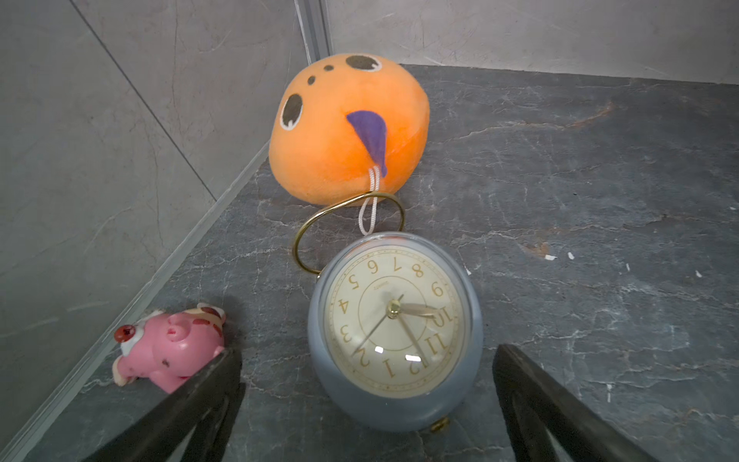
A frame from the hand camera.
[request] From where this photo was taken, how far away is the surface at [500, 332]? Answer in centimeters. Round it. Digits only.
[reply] 16
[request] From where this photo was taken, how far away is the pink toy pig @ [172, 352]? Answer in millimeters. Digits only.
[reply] 135
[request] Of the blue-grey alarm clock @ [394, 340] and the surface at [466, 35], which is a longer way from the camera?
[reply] surface at [466, 35]
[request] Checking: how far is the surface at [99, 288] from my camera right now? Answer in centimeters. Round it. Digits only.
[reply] 22
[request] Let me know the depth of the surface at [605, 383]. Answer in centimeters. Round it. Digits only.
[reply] 14
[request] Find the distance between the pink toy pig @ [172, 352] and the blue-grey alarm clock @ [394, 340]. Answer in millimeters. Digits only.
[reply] 117
